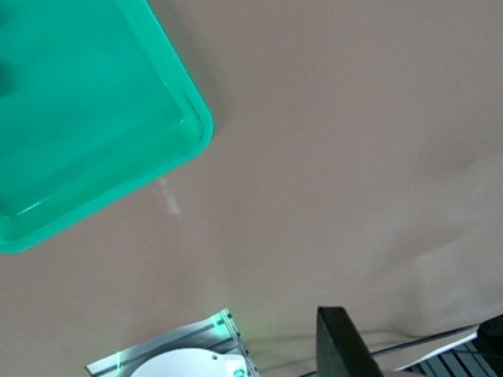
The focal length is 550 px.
Tool tip moves 21 centimeters along its heading. Still short of the green tray @ (99, 110) afterwards?
a. No
b. Yes
b
In this wrist-cam shot, is the green tray @ (99, 110) right of the fingers?
a. Yes
b. No
b
